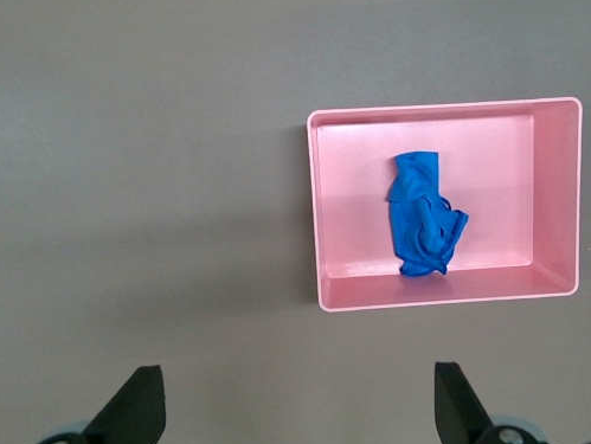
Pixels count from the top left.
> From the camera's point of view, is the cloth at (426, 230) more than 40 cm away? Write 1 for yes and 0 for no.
1
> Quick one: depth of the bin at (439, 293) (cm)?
57.0 cm.
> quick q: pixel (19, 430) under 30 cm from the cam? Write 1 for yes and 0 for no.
0
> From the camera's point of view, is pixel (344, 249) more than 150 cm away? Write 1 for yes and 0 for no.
0
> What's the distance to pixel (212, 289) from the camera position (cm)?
65.7 cm.
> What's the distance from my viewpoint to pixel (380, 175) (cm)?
61.7 cm.
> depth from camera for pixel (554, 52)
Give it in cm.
57.1 cm.
